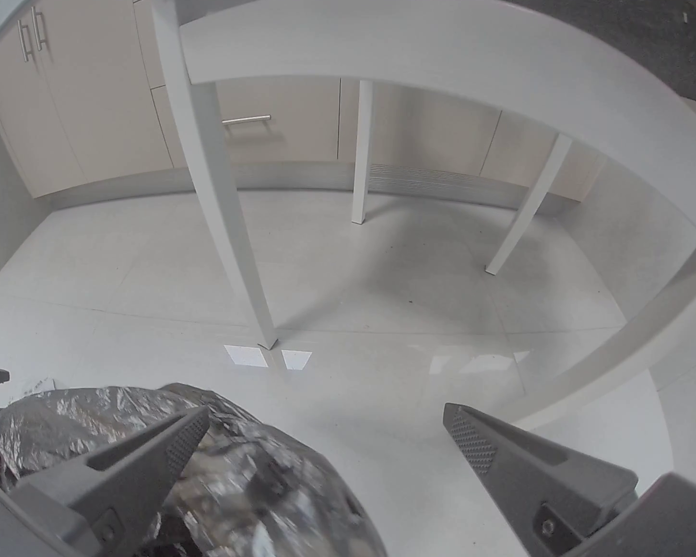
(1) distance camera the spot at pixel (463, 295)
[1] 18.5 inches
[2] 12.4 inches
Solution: 1
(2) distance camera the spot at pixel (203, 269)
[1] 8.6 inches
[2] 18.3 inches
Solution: 2
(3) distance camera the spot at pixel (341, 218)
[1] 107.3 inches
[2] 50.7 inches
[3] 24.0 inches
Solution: 3
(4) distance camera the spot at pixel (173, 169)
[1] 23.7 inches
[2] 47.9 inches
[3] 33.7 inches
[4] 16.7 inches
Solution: 1
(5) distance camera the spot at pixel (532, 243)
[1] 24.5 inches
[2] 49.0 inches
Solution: 1
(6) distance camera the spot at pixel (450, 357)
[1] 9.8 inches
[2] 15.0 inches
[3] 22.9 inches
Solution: 2
